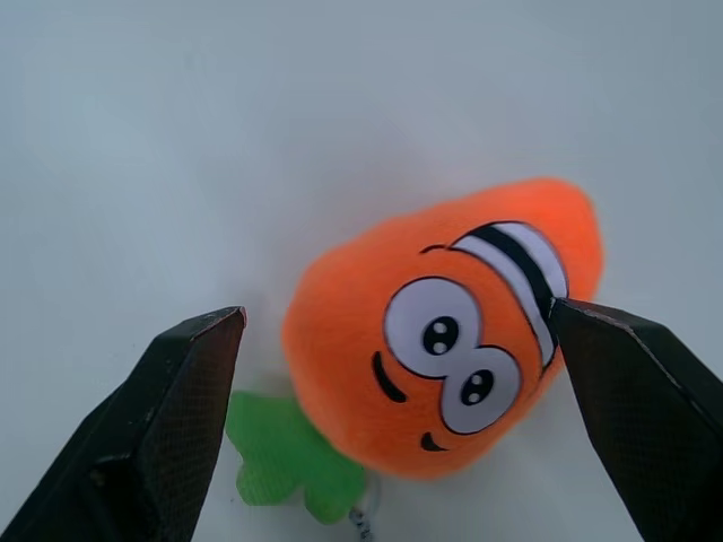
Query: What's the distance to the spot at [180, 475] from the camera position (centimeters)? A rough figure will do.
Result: 7 centimeters
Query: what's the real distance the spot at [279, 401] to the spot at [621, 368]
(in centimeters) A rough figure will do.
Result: 8 centimeters
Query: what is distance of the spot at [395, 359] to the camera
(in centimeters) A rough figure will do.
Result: 10 centimeters
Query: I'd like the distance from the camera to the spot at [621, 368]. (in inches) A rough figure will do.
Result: 3 inches
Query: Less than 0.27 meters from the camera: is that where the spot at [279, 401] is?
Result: Yes
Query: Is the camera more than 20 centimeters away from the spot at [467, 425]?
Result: No
